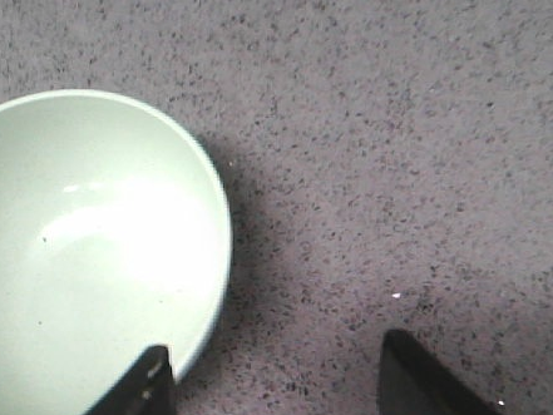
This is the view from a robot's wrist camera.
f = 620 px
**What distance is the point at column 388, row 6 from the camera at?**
0.316m.

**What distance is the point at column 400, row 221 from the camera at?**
0.268m.

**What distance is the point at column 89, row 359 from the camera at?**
0.255m.

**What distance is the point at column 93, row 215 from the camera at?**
0.280m.

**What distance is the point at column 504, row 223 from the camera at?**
0.263m.

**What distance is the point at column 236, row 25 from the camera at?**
0.320m.

